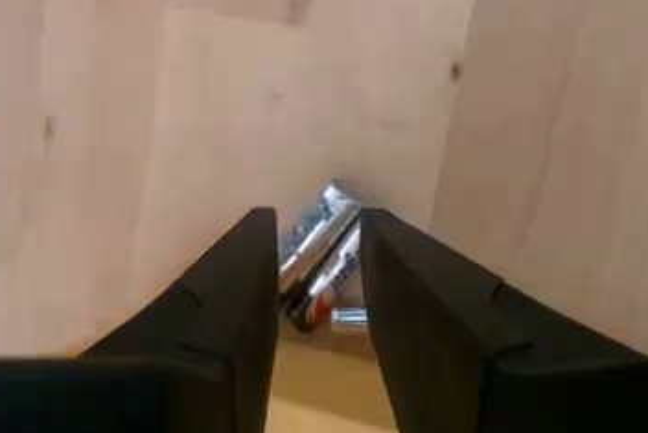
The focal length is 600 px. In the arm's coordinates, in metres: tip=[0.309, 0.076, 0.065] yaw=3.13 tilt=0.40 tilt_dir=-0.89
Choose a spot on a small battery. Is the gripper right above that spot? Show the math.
Small battery: at (312, 306)
Where the gripper would land: (377, 181)
Offset right in the image ≈ -0.020 m
Offset up in the image ≈ -0.039 m
Image right, in the arm's axes = (cos(yaw), sin(yaw)) = (cos(3.13), sin(3.13)) = (-1.000, 0.012)
Image up, in the arm's axes = (-sin(yaw), cos(yaw)) = (-0.012, -1.000)
Move = offset right * image right + offset up * image up = -0.020 * (-1.000, 0.012) + (-0.039) * (-0.012, -1.000) = (0.020, 0.039) m
Goal = tip + move = (0.309, 0.076) + (0.020, 0.039) = (0.329, 0.115) m
Length of the move = sqrt(0.020^2 + 0.039^2) = 0.044 m
Lined up (within 0.02 m)? 0.044 >= 0.02, so no
